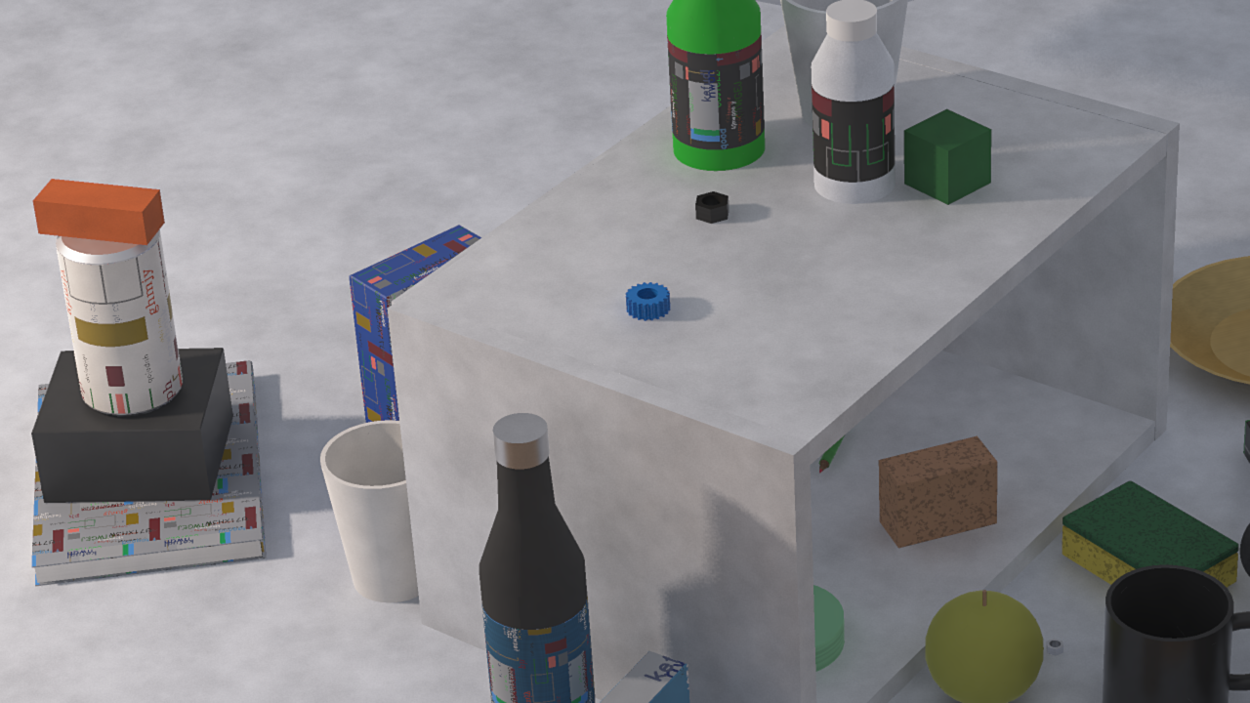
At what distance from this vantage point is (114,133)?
258.9cm

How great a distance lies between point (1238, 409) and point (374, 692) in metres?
0.620

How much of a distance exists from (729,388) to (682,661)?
179mm

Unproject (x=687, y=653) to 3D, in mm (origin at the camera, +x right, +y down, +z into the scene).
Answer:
(36, 174, 1884)

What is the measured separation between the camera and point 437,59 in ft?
8.751

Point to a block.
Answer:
(99, 211)

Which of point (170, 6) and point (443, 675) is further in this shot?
point (170, 6)

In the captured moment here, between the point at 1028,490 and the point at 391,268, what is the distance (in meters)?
0.430

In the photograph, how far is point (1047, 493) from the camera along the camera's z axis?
208.1 cm

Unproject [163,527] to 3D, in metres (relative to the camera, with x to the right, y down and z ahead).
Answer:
(-0.297, 0.113, 2.101)

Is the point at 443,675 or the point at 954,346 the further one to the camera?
the point at 954,346

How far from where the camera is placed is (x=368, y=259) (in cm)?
240.3

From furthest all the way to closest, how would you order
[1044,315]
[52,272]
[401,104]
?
[401,104]
[52,272]
[1044,315]

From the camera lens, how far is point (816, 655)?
6.345ft

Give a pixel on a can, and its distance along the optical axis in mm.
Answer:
(120, 324), 2069 mm

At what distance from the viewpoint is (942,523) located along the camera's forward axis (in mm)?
2040

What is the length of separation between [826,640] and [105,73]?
39.52 inches

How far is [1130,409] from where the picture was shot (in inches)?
84.70

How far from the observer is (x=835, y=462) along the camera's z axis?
2.123 m
